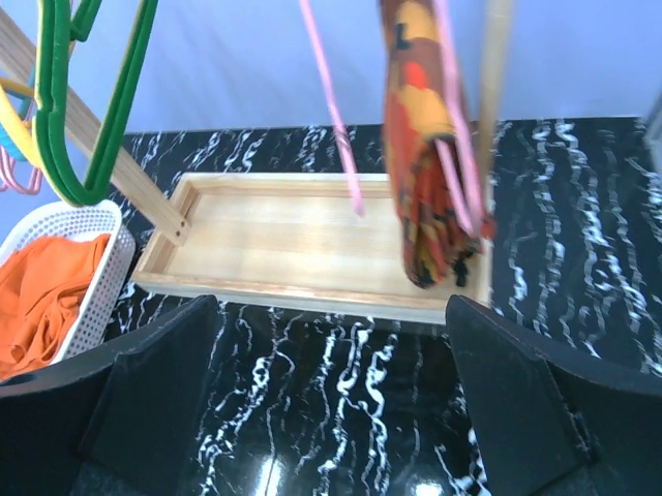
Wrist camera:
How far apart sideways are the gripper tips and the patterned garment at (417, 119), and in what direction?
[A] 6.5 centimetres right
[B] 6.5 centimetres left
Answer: A
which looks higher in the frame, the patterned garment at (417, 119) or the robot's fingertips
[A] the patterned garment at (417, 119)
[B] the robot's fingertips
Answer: A
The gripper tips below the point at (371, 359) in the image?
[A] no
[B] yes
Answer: A
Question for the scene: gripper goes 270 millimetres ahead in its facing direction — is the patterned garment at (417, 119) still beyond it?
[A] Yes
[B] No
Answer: B
